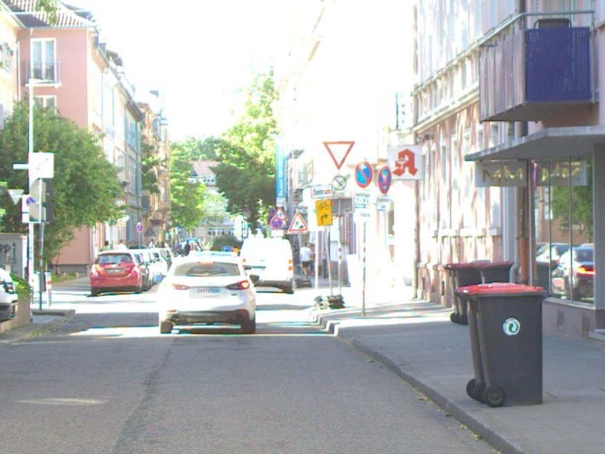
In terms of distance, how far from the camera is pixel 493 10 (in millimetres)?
45599

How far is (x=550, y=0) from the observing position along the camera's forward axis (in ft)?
123

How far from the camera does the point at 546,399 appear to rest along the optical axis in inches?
821

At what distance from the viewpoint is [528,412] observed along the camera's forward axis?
20.1m

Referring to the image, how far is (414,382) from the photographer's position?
26.2m

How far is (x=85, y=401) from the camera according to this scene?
2323cm

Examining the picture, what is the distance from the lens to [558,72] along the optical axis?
101 ft
